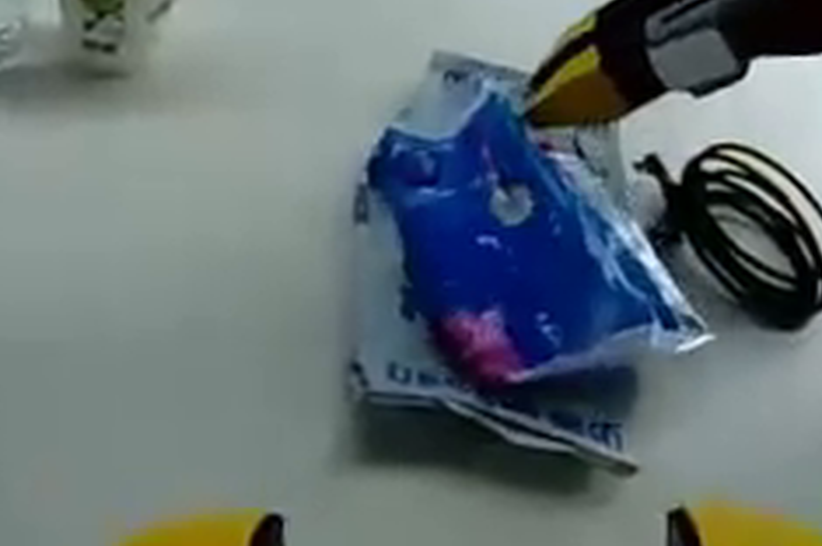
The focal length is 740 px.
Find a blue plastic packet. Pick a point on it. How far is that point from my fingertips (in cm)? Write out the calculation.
Where the fingertips would meet: pixel (463, 480), depth ~ 12.4 cm
Blue plastic packet: pixel (536, 285), depth ~ 26.3 cm
Ahead = object depth - fingertip depth = 26.3 - 12.4 = 13.9 cm
Right of the fingertips ~ 2.4 cm
Down from the fingertips ~ -1.8 cm
Distance = sqrt(ahead**2 + right**2 + down**2) = sqrt(13.9**2 + 2.4**2 + (-1.8)**2) = 14.2 cm
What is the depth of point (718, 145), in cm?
42.3
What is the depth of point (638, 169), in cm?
38.0
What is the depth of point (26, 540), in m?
0.16
